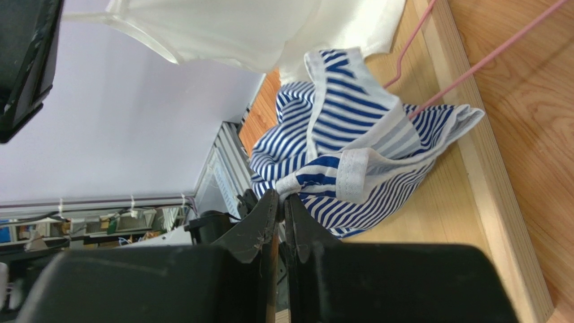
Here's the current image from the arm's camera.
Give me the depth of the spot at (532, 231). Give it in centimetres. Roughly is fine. 26
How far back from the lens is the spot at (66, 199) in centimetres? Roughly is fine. 71
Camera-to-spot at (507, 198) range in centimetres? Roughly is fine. 25
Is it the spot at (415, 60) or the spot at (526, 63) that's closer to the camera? spot at (526, 63)
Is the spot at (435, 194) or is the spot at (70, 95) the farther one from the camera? spot at (70, 95)
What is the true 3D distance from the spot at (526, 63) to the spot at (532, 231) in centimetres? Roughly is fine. 15
